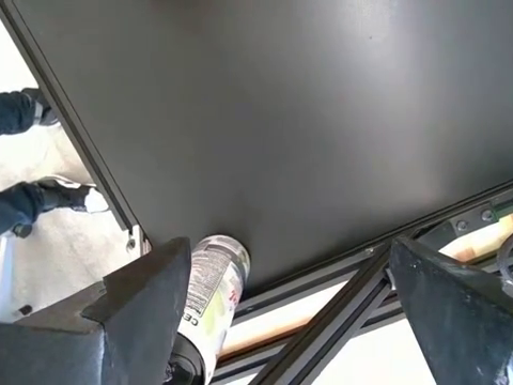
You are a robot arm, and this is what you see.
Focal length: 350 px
What's the forward offset of the loose can located at (208,294) from the fingertips along the tool axis? Give it in centimeters.
9.4 centimeters
What translation, sideways and vertical only, points the jaws at the loose can located at (208,294)? Give it in centimeters.
4.2 centimeters left, 8.5 centimeters down
